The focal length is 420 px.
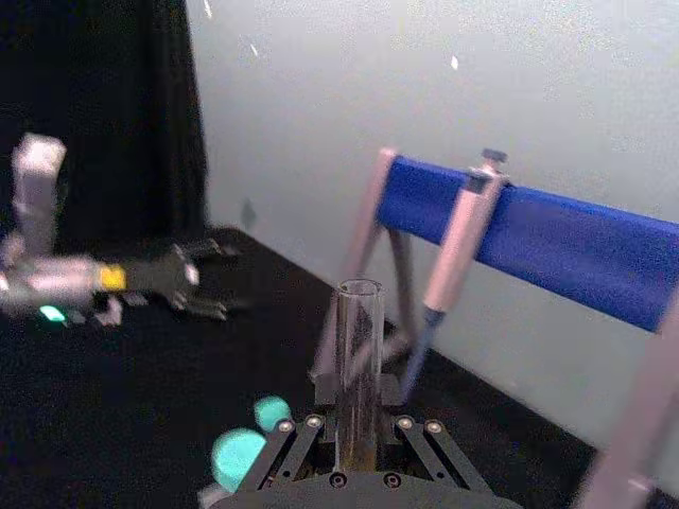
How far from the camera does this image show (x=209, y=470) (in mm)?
385

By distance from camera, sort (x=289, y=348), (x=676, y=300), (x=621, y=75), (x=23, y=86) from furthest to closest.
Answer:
(x=23, y=86) → (x=289, y=348) → (x=621, y=75) → (x=676, y=300)

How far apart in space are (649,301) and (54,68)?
3.349 ft

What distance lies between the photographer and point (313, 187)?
721mm

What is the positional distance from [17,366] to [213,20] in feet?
2.335

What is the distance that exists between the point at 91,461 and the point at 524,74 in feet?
1.830

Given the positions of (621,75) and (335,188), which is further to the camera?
(335,188)

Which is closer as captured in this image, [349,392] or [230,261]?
[349,392]

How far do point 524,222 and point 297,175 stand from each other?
491mm

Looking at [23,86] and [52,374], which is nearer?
[52,374]

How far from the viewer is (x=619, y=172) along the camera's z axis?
36.6 centimetres

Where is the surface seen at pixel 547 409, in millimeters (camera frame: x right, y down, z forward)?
(239, 176, 470)

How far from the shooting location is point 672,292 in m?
0.254

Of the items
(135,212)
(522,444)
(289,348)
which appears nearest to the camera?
(522,444)

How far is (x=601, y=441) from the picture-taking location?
431 millimetres

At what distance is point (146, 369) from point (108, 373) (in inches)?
1.70

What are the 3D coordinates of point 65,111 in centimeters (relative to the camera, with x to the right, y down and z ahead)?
(-56.1, -29.5, 85.3)

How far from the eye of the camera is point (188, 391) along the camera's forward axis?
1.572ft

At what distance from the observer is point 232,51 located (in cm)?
81.3

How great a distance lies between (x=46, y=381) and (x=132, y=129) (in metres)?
0.646

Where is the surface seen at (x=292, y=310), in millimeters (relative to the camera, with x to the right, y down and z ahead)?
(-70, 87, 657)

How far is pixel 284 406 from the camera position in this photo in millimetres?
294

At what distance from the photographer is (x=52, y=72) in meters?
0.819
